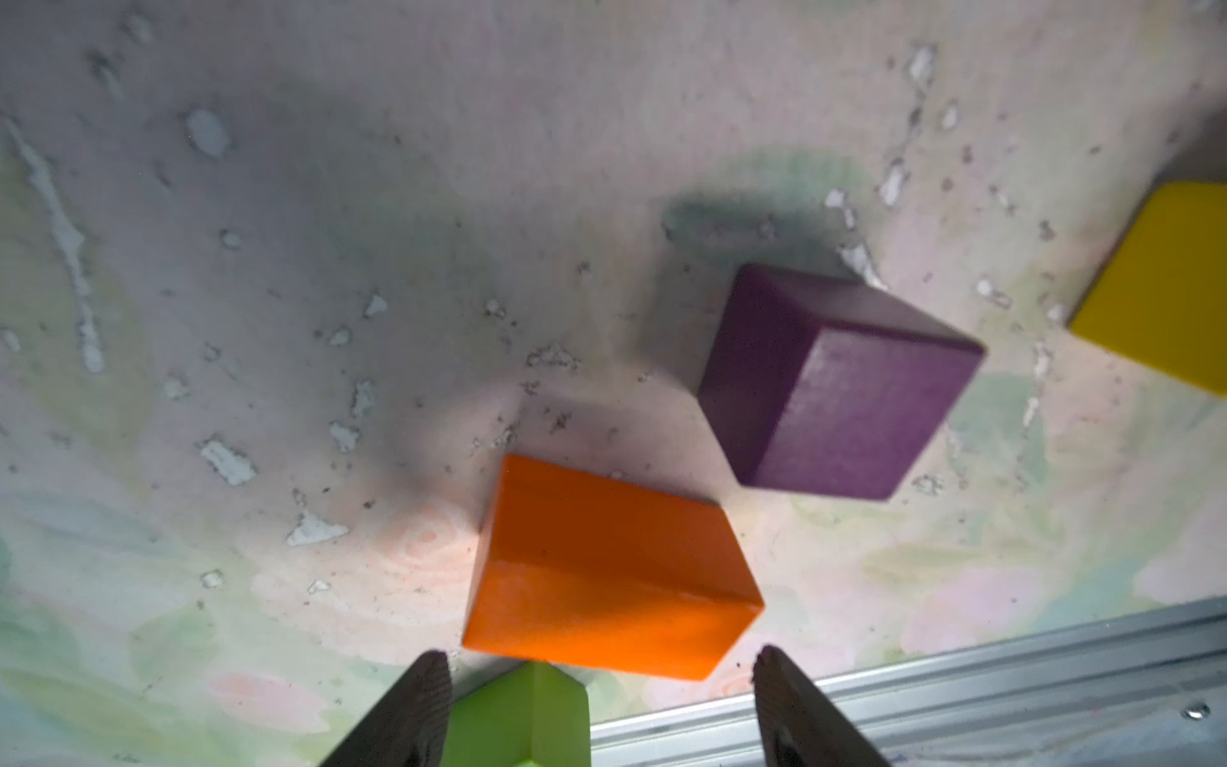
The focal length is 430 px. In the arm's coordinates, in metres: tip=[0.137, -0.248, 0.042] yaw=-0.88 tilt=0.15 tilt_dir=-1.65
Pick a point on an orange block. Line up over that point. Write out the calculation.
Orange block: at (611, 571)
Spot straight below the gripper: (604, 642)
Offset right in the picture ≈ 0.001 m
Offset up in the picture ≈ 0.022 m
Picture right, in the arm's axes = (cos(yaw), sin(yaw)) = (cos(-0.88), sin(-0.88)) = (0.637, -0.771)
Picture up, in the arm's axes = (-sin(yaw), cos(yaw)) = (0.771, 0.637)
Move = offset right × picture right + offset up × picture up = 0.001 × (0.637, -0.771) + 0.022 × (0.771, 0.637) = (0.018, 0.013) m
Target = tip + move = (0.137, -0.248) + (0.018, 0.013) = (0.155, -0.235) m
Distance to move = √(0.018² + 0.013²) = 0.022 m
Lined up before the move (within 0.02 m)? 0.022 ≥ 0.02, so no
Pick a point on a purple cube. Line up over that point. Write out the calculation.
Purple cube: at (836, 385)
Spot straight below the gripper: (604, 642)
Offset right in the picture ≈ 0.034 m
Offset up in the picture ≈ 0.061 m
Picture right, in the arm's axes = (cos(yaw), sin(yaw)) = (cos(-0.88), sin(-0.88)) = (0.637, -0.771)
Picture up, in the arm's axes = (-sin(yaw), cos(yaw)) = (0.771, 0.637)
Move = offset right × picture right + offset up × picture up = 0.034 × (0.637, -0.771) + 0.061 × (0.771, 0.637) = (0.069, 0.013) m
Target = tip + move = (0.137, -0.248) + (0.069, 0.013) = (0.206, -0.235) m
Distance to move = √(0.069² + 0.013²) = 0.070 m
Lined up before the move (within 0.02 m)? 0.070 ≥ 0.02, so no
